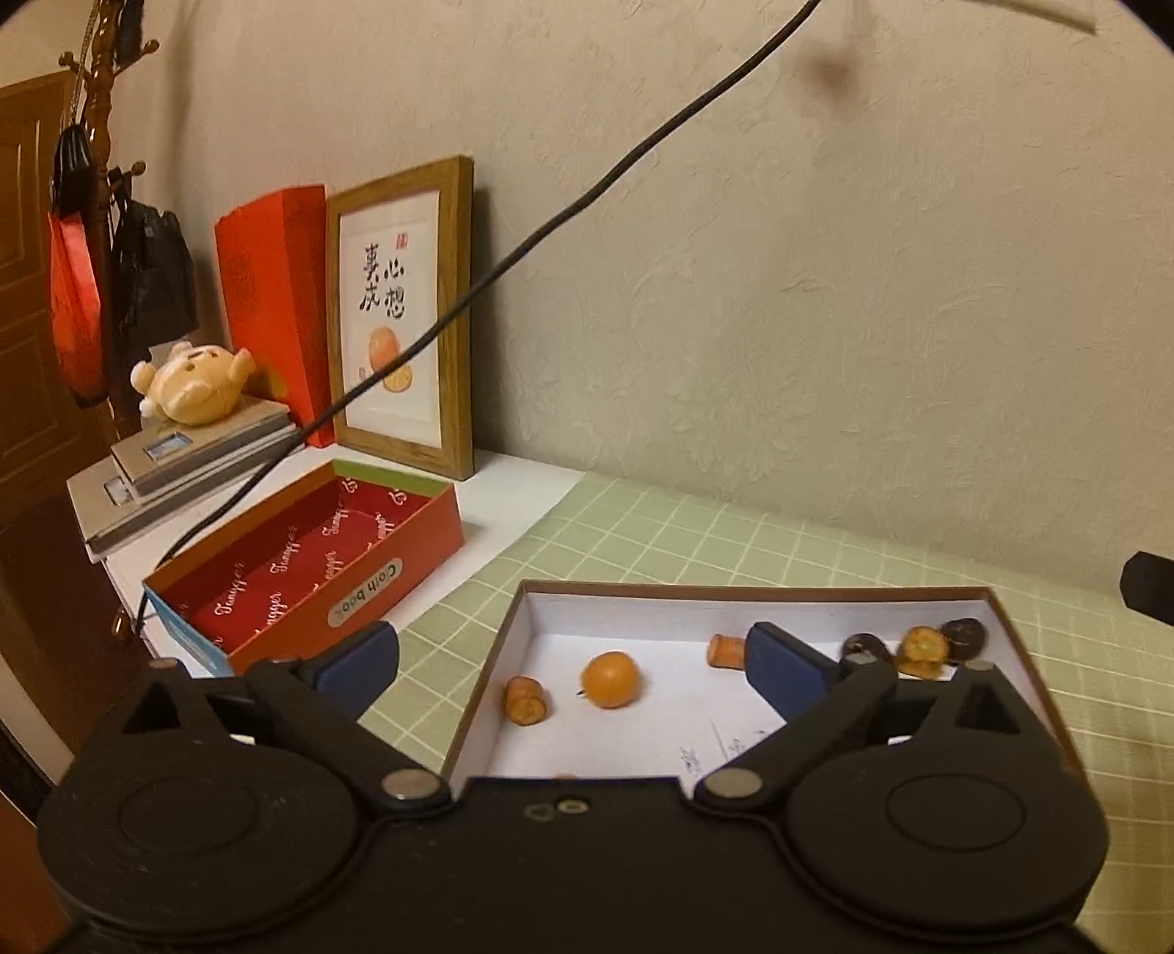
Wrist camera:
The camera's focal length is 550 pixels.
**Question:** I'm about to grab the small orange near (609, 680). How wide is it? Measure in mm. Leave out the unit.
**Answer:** 33

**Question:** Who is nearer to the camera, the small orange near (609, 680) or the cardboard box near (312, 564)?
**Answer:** small orange

